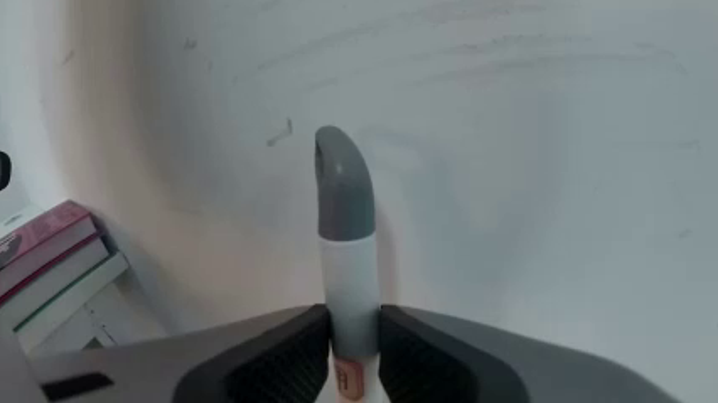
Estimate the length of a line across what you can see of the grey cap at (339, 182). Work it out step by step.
Actual size ≈ 2.0 cm
Edge pixels: (318, 184), (370, 181)
Apparent size = √((370 - 318)² + (184 - 181)²) = 52 px
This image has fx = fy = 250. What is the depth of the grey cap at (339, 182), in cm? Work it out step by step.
Distance from the camera = focal length × actual size / apparent size = 250 × 2.0 / 52 = 9.6 cm
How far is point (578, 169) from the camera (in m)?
0.092
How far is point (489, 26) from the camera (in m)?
0.084
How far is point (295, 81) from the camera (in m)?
0.116
